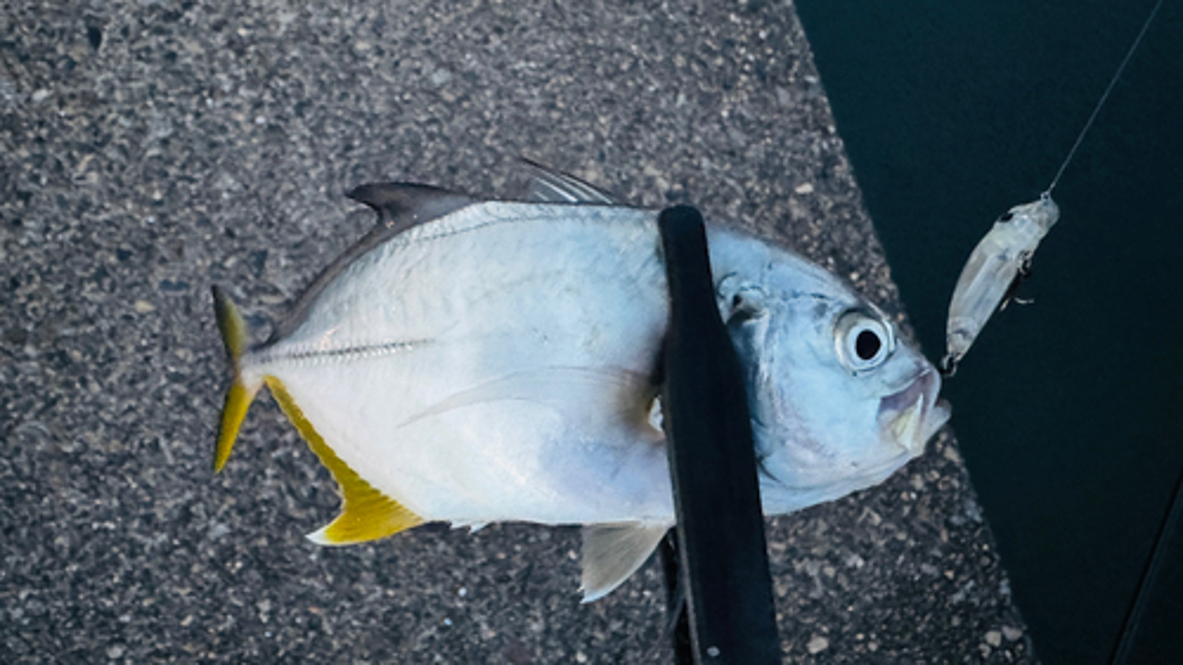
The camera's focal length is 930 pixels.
Which has the larger depth value, the fishing lure located at [994, 273] or the fish located at [561, 367]? the fishing lure
What depth would a depth sensor at the camera report for pixel [162, 550]? I need it in cm. 32.5 cm
For this image, determine the depth of pixel [1146, 126]. I need it in cm. 36.5 cm
When you look at this photo, can you tell me which of the two, pixel [514, 275] or pixel [1016, 143], is positioned farther away from the camera that took it? pixel [1016, 143]
